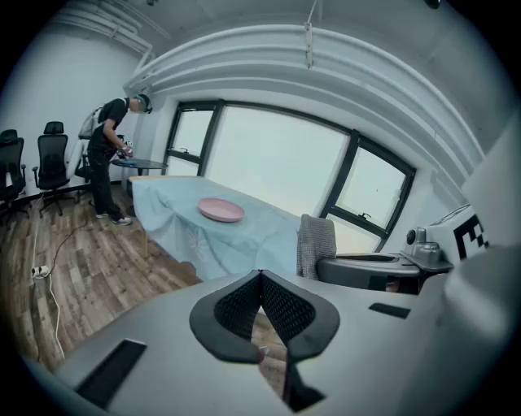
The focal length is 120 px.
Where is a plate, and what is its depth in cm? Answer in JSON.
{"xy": [221, 210], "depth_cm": 64.0}
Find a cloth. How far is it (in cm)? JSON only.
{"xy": [317, 244], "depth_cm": 13.4}
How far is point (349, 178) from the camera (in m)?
1.139
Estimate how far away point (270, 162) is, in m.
1.382
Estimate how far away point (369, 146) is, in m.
0.975
